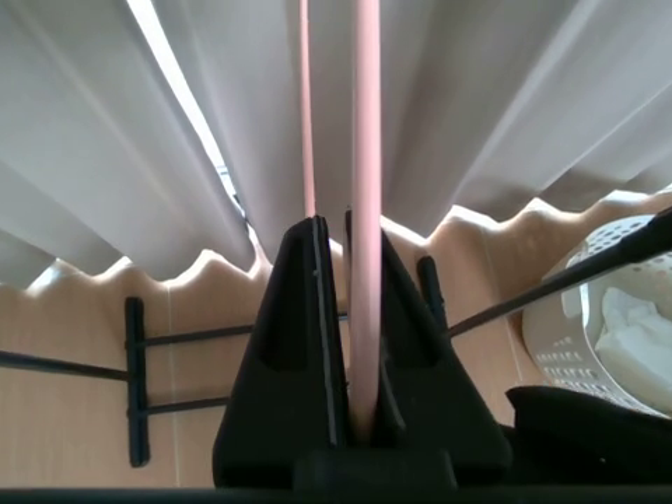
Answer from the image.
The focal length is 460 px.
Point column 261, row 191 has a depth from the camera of 30.5 inches.
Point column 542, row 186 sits 40.0 inches from the camera.
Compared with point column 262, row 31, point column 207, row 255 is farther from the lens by 28.5 inches.
